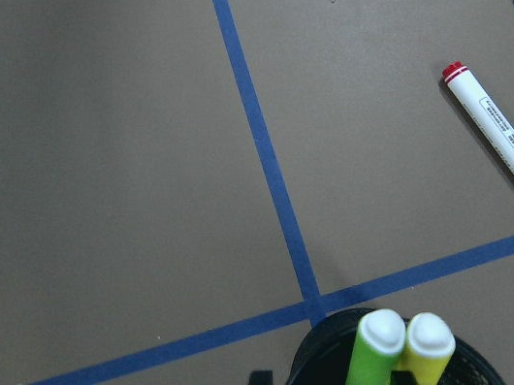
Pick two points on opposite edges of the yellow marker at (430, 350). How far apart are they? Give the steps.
Actual size ≈ 1.6 cm
Opposite edges: (406, 339), (449, 360)
Size in the image = √((449 − 406)² + (360 − 339)²) = 48 px
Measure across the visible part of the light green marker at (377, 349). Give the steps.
Actual size ≈ 1.6 cm
Opposite edges: (354, 344), (401, 354)
Size in the image = √((401 − 354)² + (354 − 344)²) = 48 px
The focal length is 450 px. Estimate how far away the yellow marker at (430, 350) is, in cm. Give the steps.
Distance = focal length × actual size / size in the image = 450 × 1.6 / 48 = 15.0 cm
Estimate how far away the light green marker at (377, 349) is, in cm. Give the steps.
Distance = focal length × actual size / size in the image = 450 × 1.6 / 48 = 15.0 cm
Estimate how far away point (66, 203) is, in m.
0.276
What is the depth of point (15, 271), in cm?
26.7
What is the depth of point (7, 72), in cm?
30.1
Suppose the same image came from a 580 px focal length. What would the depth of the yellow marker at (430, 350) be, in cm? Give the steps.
Distance = focal length × actual size / size in the image = 580 × 1.6 / 48 = 19.3 cm
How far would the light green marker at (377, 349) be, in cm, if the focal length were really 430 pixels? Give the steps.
Distance = focal length × actual size / size in the image = 430 × 1.6 / 48 = 14.3 cm
